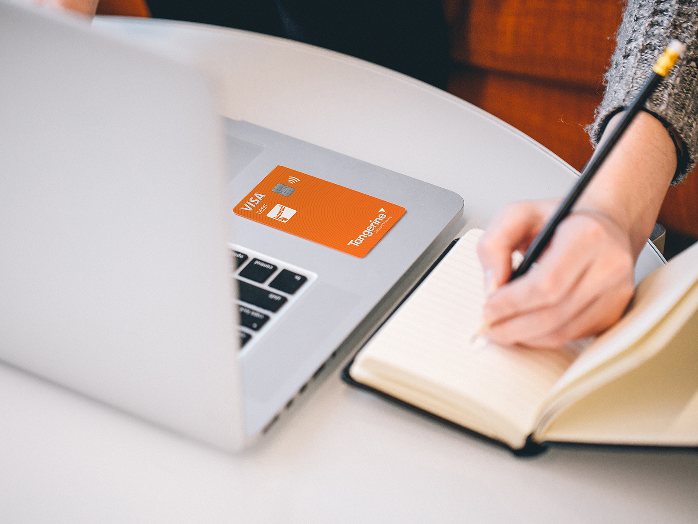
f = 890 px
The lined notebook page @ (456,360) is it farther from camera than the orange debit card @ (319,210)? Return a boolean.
False

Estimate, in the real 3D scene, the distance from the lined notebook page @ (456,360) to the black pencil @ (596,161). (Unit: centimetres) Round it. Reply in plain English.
As the crow flies, the lined notebook page @ (456,360) to the black pencil @ (596,161) is 12 centimetres.

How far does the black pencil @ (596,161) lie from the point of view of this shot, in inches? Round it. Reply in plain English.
In this image, the depth of the black pencil @ (596,161) is roughly 17 inches.

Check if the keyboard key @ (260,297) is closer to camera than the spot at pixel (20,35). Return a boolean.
False

